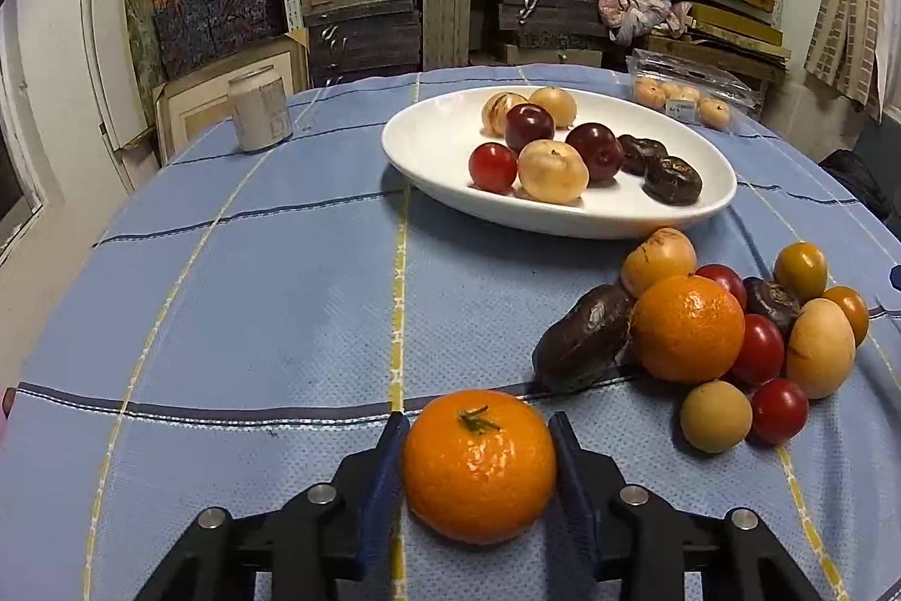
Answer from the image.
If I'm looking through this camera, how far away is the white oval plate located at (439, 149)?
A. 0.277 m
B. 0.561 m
A
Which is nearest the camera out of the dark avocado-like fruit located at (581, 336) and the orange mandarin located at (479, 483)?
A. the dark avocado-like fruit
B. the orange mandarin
B
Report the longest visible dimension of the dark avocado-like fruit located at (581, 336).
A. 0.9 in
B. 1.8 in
B
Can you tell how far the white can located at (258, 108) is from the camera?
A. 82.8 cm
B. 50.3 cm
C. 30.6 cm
C
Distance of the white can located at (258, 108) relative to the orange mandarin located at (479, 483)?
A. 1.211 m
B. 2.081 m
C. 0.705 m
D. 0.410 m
D
